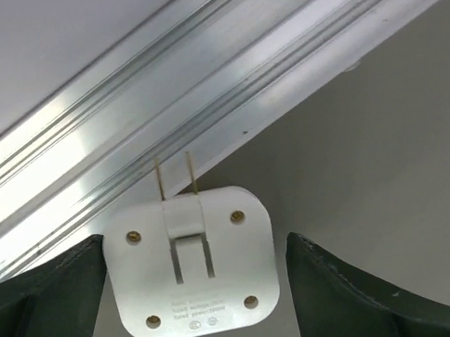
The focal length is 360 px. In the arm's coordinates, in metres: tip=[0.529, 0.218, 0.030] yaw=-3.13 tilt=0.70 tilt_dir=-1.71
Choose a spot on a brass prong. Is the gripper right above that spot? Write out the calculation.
Brass prong: pixel (187, 154)
Going straight down, the gripper lands at: (195, 243)
Offset right in the picture ~ -0.002 m
Offset up in the picture ~ 0.035 m
Picture right, in the arm's axes = (cos(yaw), sin(yaw)) = (cos(-3.13), sin(-3.13)) = (-1.000, -0.012)
Picture up, in the arm's axes = (-sin(yaw), cos(yaw)) = (0.012, -1.000)
Move = offset right * picture right + offset up * picture up = -0.002 * (-1.000, -0.012) + 0.035 * (0.012, -1.000) = (0.002, -0.035) m
Goal = tip + move = (0.529, 0.218) + (0.002, -0.035) = (0.531, 0.183) m
Length of the move = sqrt(0.002**2 + (-0.035)**2) = 0.035 m
Lined up (within 0.02 m)? 0.035 >= 0.02, so no
